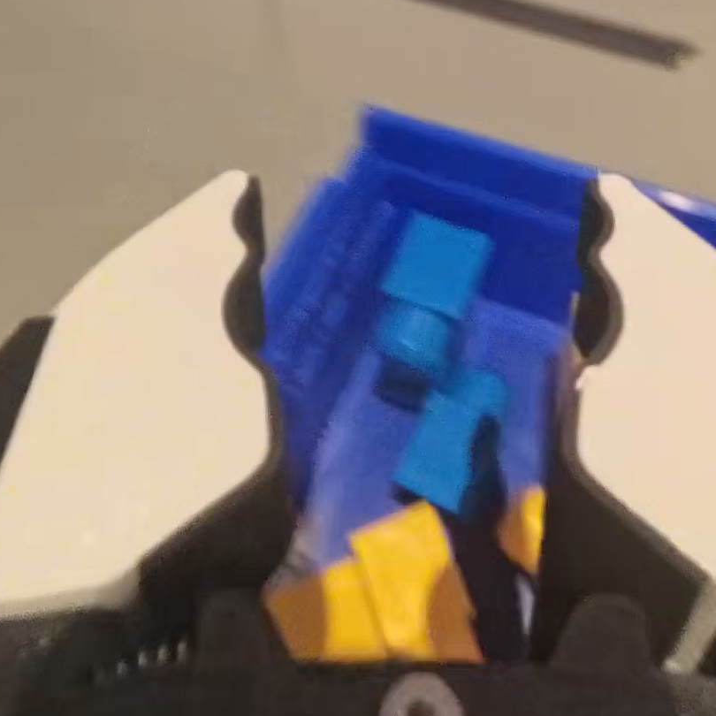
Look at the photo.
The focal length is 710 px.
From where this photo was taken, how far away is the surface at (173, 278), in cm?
10.0 cm
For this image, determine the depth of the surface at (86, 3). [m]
0.434 m
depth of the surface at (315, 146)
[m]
0.376 m
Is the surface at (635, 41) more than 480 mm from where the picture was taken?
no
